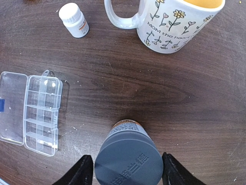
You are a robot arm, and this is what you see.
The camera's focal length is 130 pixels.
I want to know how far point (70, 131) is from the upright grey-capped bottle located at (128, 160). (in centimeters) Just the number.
13.9
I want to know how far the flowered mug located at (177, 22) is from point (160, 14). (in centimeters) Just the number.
1.8
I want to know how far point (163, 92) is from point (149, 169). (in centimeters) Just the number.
13.2
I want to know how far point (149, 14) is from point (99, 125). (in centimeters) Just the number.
16.3
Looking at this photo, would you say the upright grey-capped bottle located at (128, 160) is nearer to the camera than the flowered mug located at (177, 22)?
Yes.
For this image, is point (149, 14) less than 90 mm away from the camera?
No.
